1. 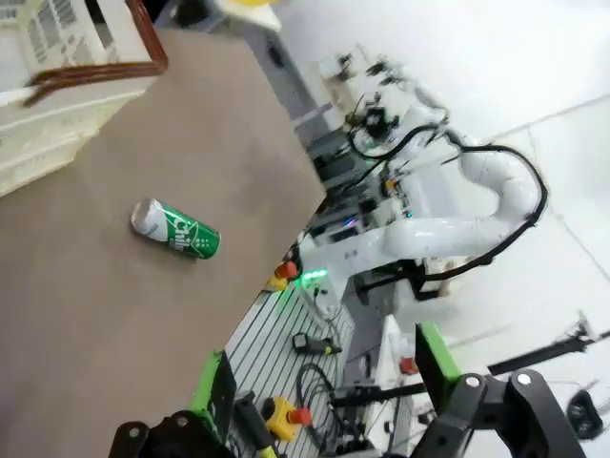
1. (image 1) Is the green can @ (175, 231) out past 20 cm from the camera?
yep
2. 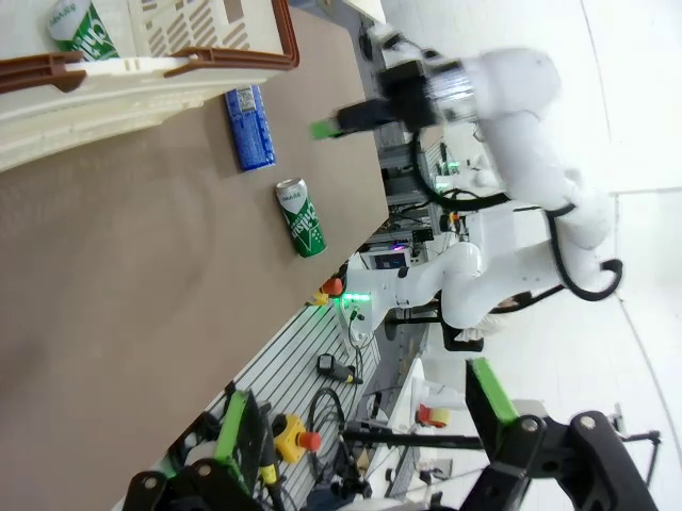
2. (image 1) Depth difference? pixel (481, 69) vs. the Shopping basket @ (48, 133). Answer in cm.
322 cm.
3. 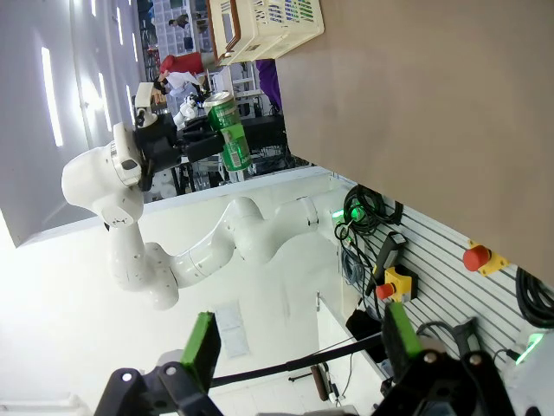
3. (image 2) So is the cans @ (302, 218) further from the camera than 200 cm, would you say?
nope
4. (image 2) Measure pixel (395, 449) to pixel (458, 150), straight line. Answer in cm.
Looks like 335 cm.
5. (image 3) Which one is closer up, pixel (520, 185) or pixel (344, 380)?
Looks like pixel (520, 185).
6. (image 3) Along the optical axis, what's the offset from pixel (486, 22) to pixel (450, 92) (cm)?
11 cm farther.
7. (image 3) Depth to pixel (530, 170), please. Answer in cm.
Its depth is about 27 cm.
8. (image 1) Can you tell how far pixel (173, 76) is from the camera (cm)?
That's 57 cm.
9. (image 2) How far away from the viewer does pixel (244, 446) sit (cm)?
Approximately 11 cm.
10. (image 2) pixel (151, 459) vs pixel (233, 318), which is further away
That's pixel (233, 318).
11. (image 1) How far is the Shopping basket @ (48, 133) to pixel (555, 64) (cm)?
Roughly 481 cm in a straight line.
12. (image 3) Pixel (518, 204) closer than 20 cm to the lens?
nope
